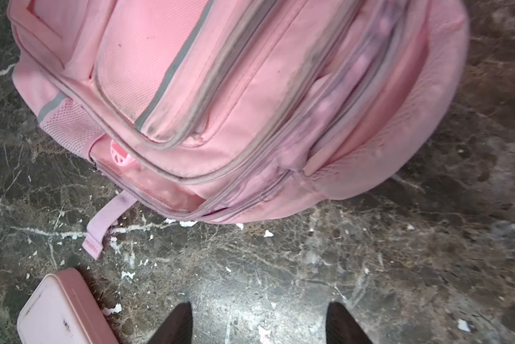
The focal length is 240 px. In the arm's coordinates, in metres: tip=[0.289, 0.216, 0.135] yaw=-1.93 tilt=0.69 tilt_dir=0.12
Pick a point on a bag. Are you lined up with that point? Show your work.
Bag: pixel (231, 75)
Going straight down, the gripper lands at: (305, 259)
Error right in the image ≈ -0.028 m
Error up in the image ≈ 0.119 m
Image right, in the arm's axes = (cos(yaw), sin(yaw)) = (cos(-1.93), sin(-1.93)) = (-0.352, -0.936)
Image up, in the arm's axes = (-sin(yaw), cos(yaw)) = (0.936, -0.352)
Move = error right × image right + error up × image up = -0.028 × (-0.352, -0.936) + 0.119 × (0.936, -0.352) = (0.121, -0.016) m
Target = tip + move = (0.289, 0.216) + (0.121, -0.016) = (0.410, 0.200) m
Length of the move = √(0.121² + (-0.016)²) = 0.122 m
Lined up (within 0.02 m)? 0.122 ≥ 0.02, so no
